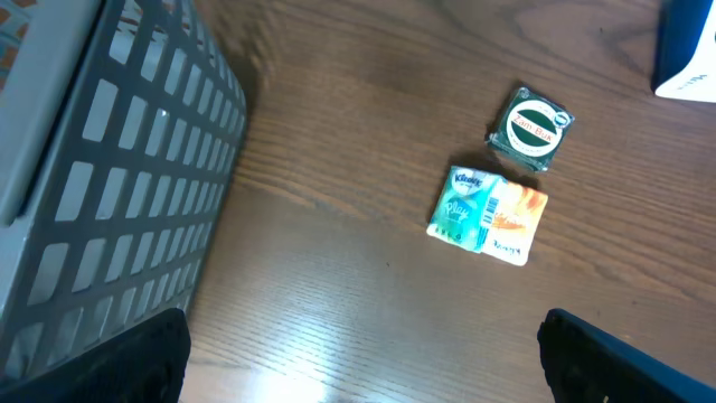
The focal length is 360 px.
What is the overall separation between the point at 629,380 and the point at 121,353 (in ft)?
0.318

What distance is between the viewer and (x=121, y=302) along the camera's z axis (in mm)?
221

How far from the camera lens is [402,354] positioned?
14.80 inches

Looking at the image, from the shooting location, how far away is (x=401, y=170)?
383mm

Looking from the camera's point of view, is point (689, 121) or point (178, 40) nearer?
point (178, 40)

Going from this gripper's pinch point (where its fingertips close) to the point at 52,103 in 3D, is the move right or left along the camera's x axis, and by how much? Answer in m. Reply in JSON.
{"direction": "left", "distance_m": 0.111}

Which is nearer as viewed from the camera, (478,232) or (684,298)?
(478,232)

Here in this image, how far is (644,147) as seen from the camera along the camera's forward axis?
1.245ft

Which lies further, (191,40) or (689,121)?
(689,121)

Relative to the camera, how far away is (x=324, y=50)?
0.390 metres

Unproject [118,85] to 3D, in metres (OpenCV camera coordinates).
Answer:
(-0.110, -0.053, 0.163)

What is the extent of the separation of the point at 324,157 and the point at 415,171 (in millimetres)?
97

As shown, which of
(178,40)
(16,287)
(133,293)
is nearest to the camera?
(16,287)

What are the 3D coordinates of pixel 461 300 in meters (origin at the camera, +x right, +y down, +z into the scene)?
(0.104, 0.102, 0.377)

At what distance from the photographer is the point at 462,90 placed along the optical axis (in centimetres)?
38.6

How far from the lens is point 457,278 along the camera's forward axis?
378mm

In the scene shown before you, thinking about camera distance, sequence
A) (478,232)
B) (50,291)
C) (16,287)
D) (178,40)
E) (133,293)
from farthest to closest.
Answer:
(478,232), (133,293), (178,40), (50,291), (16,287)

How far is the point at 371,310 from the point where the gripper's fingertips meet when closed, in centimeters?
29.4

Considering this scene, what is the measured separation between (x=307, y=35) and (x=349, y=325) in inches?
12.29

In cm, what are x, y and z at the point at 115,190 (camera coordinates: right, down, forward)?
(-12.5, -0.6, 18.4)

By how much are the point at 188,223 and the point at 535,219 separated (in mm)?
314

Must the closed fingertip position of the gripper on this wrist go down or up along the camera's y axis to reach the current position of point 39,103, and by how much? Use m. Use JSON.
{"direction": "up", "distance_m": 0.069}

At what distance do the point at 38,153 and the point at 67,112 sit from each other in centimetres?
1.9

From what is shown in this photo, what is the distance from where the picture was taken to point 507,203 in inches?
13.81

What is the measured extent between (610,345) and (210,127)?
0.286m

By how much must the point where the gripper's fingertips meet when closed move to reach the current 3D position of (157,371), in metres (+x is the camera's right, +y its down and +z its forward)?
(-0.048, 0.006, -0.010)

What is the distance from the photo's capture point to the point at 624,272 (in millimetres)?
375
